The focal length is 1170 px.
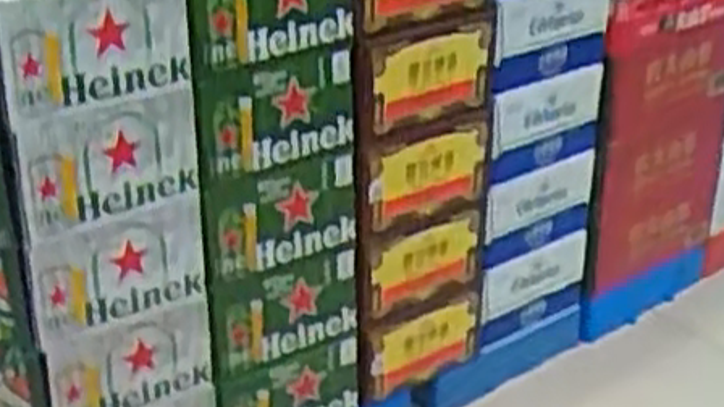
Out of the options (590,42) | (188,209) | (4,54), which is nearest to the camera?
(4,54)

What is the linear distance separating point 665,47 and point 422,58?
694 millimetres

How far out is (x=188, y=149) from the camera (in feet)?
5.89

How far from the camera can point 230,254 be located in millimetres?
1912

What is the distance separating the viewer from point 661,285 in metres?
2.85

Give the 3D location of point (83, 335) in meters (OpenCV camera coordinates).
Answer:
(-0.432, 0.204, 1.793)

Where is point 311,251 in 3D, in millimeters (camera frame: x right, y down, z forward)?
(-87, 82, 2003)

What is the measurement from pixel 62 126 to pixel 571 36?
105.8 cm

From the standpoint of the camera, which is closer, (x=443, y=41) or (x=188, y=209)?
(x=188, y=209)

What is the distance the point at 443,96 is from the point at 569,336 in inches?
31.61

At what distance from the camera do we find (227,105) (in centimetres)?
181.4

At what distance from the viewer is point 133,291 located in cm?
182.3

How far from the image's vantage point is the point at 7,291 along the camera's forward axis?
1.69 metres

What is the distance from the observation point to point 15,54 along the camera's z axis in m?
1.58

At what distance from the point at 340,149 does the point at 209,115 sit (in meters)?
0.28

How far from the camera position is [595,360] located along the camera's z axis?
8.679 feet

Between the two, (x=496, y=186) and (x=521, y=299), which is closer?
(x=496, y=186)

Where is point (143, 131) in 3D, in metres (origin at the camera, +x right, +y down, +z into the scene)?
(-0.327, -0.107, 1.726)

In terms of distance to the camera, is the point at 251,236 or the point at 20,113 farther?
the point at 251,236

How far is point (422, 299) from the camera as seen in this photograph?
2.23m

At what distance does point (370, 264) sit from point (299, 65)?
0.41 m

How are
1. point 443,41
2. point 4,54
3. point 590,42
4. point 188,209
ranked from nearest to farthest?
point 4,54, point 188,209, point 443,41, point 590,42

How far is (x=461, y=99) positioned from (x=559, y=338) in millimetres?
740
